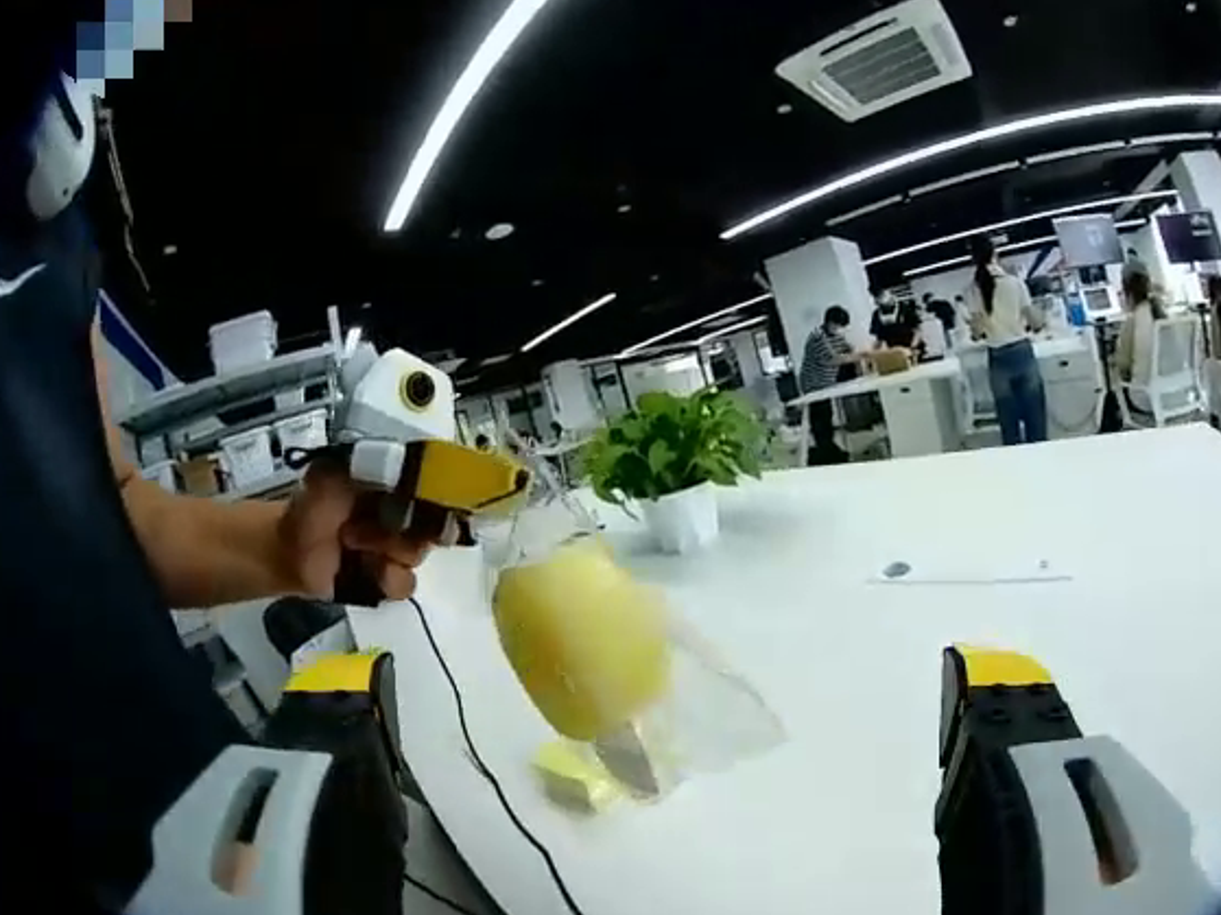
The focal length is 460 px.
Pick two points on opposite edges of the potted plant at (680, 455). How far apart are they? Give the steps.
Actual size: about 27.2 cm
Endpoints: (641, 503), (730, 395)
Size in pixels = sqrt((730 - 641)^2 + (503 - 395)^2) = 140 px
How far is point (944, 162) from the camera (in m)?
3.298
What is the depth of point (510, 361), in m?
5.584
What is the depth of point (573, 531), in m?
0.162
